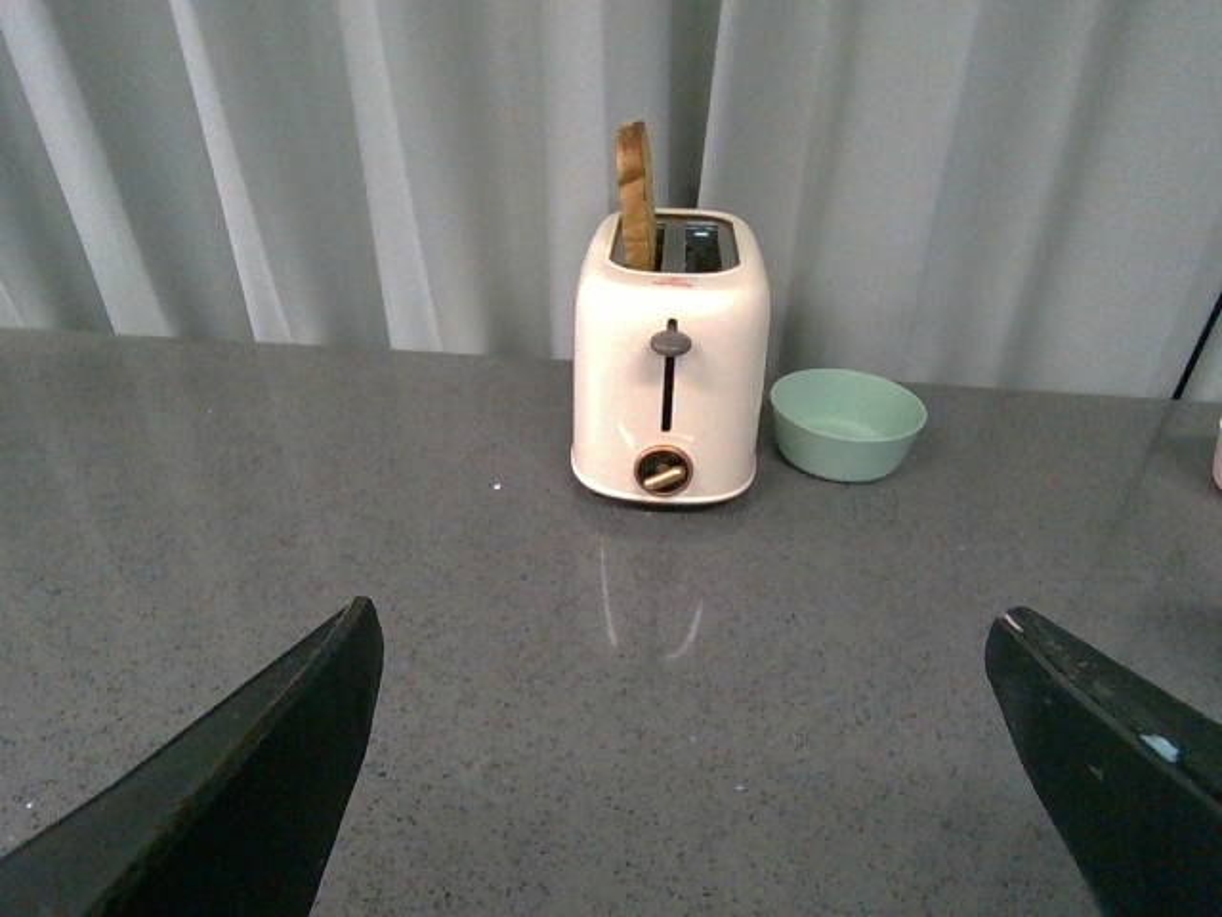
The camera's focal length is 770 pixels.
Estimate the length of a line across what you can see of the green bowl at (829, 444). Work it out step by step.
Physical size ~ 11.4 cm
Opposite edges: (774, 408), (911, 442)
Size in pixels = sqrt((911 - 774)**2 + (442 - 408)**2) = 141 px
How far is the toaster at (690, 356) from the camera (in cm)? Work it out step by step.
Physical size ~ 12.1 cm
Opposite edges: (576, 353), (765, 359)
Size in pixels = sqrt((765 - 576)**2 + (359 - 353)**2) = 189 px
Depth = focal length * physical size / size in pixels = 770 * 12.1 / 189 = 49.3 cm
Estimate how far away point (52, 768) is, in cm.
36.0
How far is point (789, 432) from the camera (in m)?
0.578
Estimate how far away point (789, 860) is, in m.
0.326
